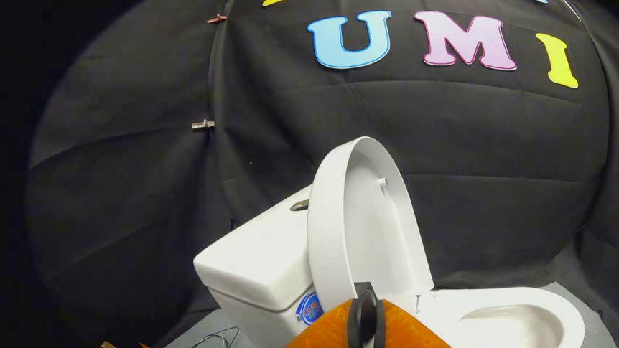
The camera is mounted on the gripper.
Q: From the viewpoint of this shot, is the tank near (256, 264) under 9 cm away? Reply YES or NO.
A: NO
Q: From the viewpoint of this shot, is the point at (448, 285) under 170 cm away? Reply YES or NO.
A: YES
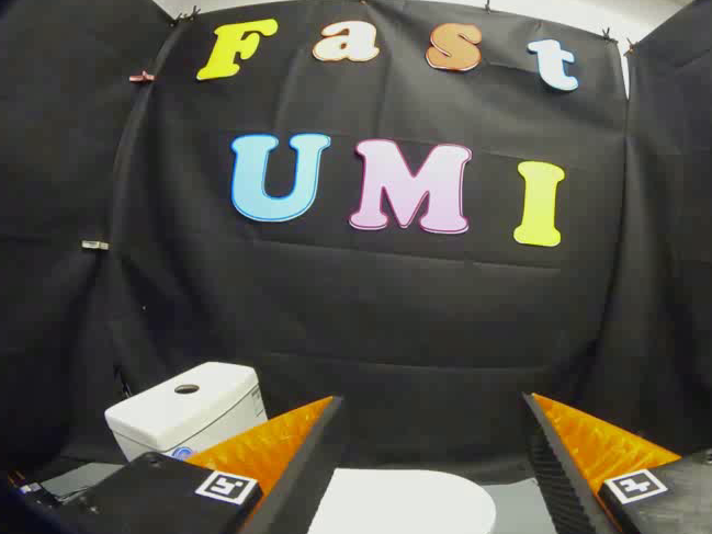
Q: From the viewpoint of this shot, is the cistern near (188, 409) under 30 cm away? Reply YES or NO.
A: NO
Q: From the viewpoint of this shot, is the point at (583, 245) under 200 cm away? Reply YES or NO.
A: YES
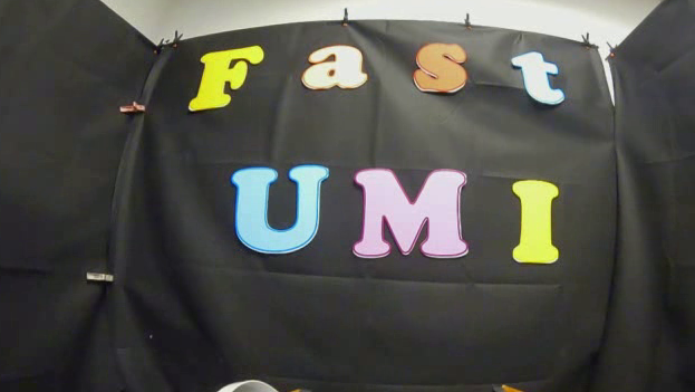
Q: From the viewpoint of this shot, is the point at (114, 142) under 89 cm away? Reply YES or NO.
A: NO
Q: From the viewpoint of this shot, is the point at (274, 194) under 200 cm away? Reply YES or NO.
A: YES
